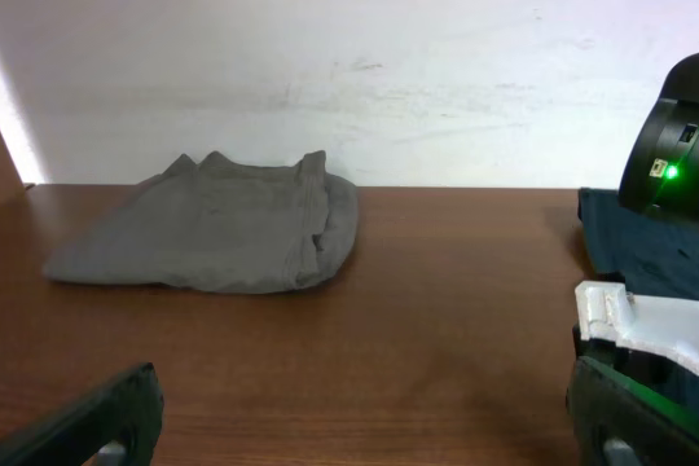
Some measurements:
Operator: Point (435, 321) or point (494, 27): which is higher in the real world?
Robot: Point (494, 27)
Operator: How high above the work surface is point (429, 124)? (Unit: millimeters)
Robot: 92 millimeters
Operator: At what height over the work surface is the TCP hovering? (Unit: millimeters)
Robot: 173 millimeters
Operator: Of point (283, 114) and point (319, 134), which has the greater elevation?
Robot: Point (283, 114)
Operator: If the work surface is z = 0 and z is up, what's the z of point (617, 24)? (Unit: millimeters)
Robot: 220 millimeters
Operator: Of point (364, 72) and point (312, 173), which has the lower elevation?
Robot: Point (312, 173)
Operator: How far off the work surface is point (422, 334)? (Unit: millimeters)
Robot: 0 millimeters
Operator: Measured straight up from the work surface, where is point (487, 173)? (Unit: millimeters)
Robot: 21 millimeters
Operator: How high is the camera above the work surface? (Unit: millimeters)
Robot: 249 millimeters
